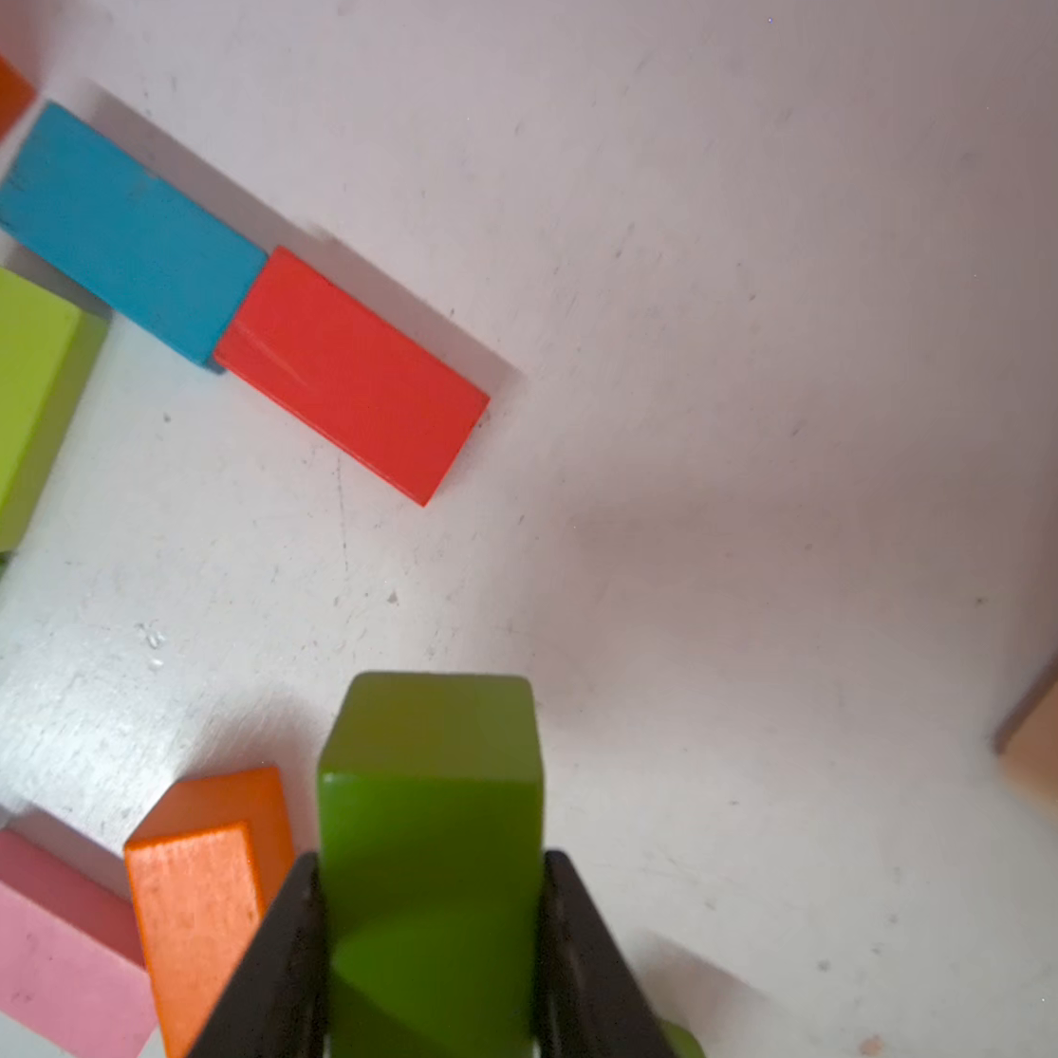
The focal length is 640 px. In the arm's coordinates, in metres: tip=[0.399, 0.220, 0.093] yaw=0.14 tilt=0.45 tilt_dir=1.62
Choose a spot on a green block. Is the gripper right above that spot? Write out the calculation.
Green block: at (430, 792)
Where the gripper would land: (447, 887)
Offset right in the image ≈ -0.003 m
Offset up in the image ≈ 0.020 m
Image right, in the arm's axes = (cos(yaw), sin(yaw)) = (cos(0.14), sin(0.14)) = (0.990, 0.140)
Image up, in the arm's axes = (-sin(yaw), cos(yaw)) = (-0.140, 0.990)
Move = offset right × image right + offset up × image up = -0.003 × (0.990, 0.140) + 0.020 × (-0.140, 0.990) = (-0.006, 0.019) m
Target = tip + move = (0.399, 0.220) + (-0.006, 0.019) = (0.393, 0.239) m
Distance to move = √((-0.006)² + 0.019²) = 0.01992 m
Lined up (within 0.02 m)? 0.01992 < 0.02, so yes
